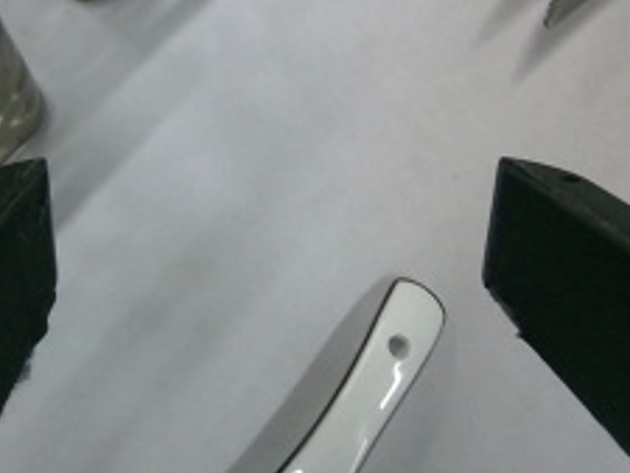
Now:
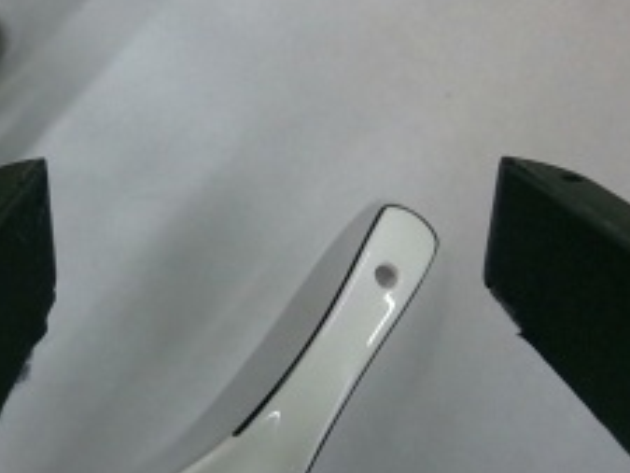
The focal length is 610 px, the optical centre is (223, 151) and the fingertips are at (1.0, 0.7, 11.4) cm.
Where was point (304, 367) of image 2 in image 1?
[323, 432]
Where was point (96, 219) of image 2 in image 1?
[132, 281]
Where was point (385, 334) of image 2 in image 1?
[397, 401]
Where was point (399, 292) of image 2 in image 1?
[409, 363]
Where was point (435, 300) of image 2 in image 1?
[443, 369]
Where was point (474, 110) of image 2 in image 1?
[479, 191]
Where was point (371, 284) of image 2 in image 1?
[384, 353]
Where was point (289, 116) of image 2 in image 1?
[309, 192]
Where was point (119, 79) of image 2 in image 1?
[153, 154]
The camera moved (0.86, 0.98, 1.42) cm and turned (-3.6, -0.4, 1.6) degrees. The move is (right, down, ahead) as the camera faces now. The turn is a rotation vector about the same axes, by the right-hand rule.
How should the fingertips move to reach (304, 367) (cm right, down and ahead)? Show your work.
Match in image 1: (323, 432)
Lens distortion: small
Without the rotation = (323, 432) rotated by (3.6, 0.4, -1.6) degrees = (332, 384)
Parallax in x = 332 - 304 = 28 px
Pixels from centre = 332 - 223 = 109 px
Depth = (focal length · move right - pixels from centre · move ahead) / parallax = (610 · 0.86 - 109 · 1.42) / 28 = (524.6 - 154.78) / 28 = 369.82 / 28 = 13.2 cm
Right of the camera = (x - centre x) · depth / focal length = (304 - 223) · 13.2 / 610 = 1.8 cm
Down from the camera = (y - centre y) · depth / focal length = (367 - 151) · 13.2 / 610 = 4.7 cm
From the fingertips = (right, down, depth) - fingertips = (1.8, 4.7, 13.2) - (1.0, 0.7, 11.4) = (0.8, 4.0, 1.8) cm
Would the fingertips close on that exact spot? no
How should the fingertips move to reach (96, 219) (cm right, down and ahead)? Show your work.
Match in image 1: (132, 281)
Lens distortion: small
Without the rotation = (132, 281) rotated by (3.6, 0.4, -1.6) degrees = (140, 244)
Parallax in x = 140 - 96 = 44 px
Pixels from centre = 140 - 223 = -83 px
Depth = (focal length · move right - pixels from centre · move ahead) / parallax = (610 · 0.86 - (-83) · 1.42) / 44 = (524.6 - (-117.86)) / 44 = 642.46 / 44 = 14.6 cm
Right of the camera = (x - centre x) · depth / focal length = (96 - 223) · 14.6 / 610 = -3.0 cm
Down from the camera = (y - centre y) · depth / focal length = (219 - 151) · 14.6 / 610 = 1.6 cm
From the fingertips = (right, down, depth) - fingertips = (-3.0, 1.6, 14.6) - (1.0, 0.7, 11.4) = (-4.0, 0.9, 3.2) cm
Would the fingertips close on that exact spot? no
